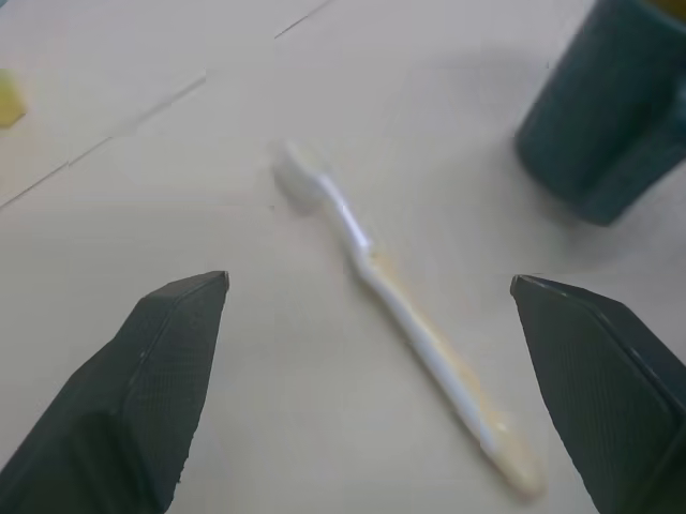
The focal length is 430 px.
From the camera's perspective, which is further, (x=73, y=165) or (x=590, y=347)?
(x=73, y=165)

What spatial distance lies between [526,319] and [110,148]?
0.236 metres

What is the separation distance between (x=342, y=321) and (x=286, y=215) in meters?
0.063

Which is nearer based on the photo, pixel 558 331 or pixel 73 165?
pixel 558 331

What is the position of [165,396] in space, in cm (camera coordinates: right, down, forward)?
(-2.8, 2.2, 6.7)

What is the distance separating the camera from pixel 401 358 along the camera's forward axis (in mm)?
180

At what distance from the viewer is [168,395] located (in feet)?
0.221

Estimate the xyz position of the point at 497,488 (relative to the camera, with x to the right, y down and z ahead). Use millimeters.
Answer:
(58, 86, 156)

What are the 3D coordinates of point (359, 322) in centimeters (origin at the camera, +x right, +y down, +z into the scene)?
(0.7, 2.8, 18.7)

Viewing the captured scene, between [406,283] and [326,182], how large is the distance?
0.067m

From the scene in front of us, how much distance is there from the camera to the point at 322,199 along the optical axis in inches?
8.55

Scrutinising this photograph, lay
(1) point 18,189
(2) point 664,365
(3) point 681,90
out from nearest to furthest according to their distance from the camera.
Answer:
(2) point 664,365
(3) point 681,90
(1) point 18,189

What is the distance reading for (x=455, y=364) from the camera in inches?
6.75

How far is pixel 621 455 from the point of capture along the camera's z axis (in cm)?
6.4

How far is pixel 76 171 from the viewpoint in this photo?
22.7 centimetres

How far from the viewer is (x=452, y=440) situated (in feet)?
0.543

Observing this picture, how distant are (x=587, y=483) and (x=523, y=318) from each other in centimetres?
3.5

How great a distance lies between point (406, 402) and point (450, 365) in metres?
0.023

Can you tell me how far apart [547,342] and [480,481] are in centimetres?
9.9

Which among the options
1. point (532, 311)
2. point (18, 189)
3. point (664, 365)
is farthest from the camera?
point (18, 189)

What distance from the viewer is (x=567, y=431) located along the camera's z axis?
77 millimetres

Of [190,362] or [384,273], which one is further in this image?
[384,273]

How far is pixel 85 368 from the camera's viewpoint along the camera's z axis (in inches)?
2.41
